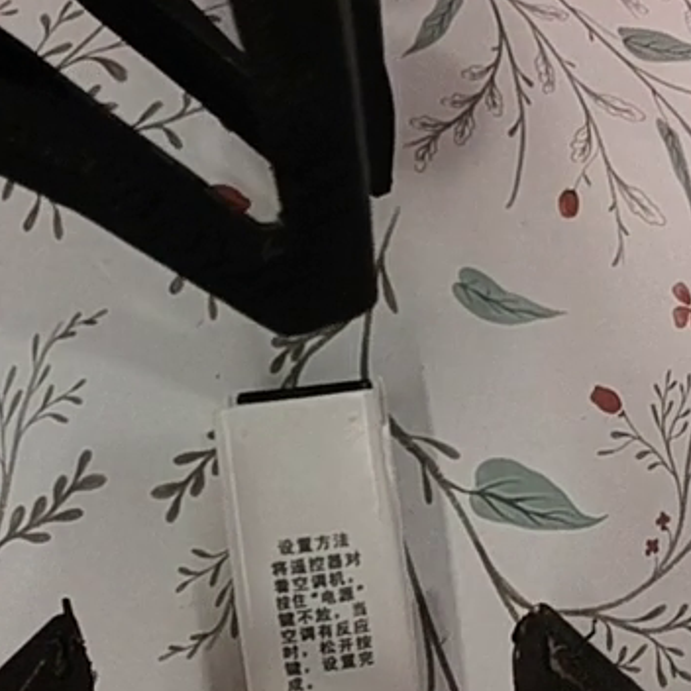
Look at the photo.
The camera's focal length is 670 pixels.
[INFO] side shift to align with the remote control at (x=318, y=593): right by 0.003 metres
[INFO] the remote control at (x=318, y=593) approach depth from the fingertips: 0.012 metres
